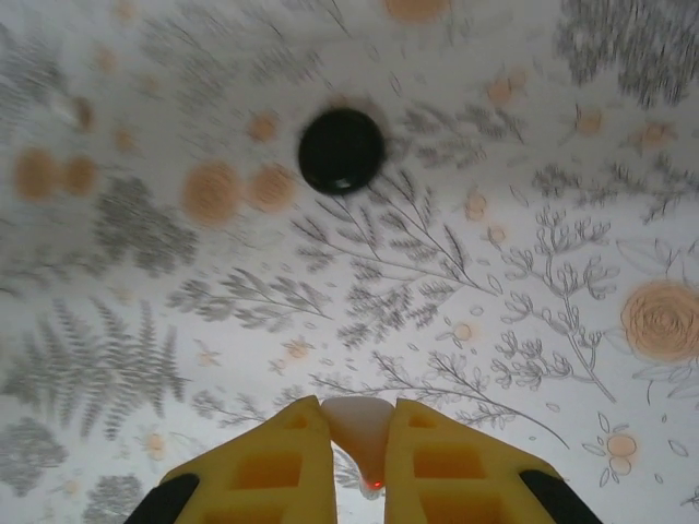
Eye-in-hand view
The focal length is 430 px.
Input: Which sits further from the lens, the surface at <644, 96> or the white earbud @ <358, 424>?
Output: surface at <644, 96>
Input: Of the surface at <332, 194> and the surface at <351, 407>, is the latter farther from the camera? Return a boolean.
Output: False
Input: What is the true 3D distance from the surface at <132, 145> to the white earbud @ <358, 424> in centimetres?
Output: 27.4
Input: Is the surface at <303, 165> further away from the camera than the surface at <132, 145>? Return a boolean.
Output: False
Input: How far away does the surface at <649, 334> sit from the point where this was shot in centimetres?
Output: 20.7
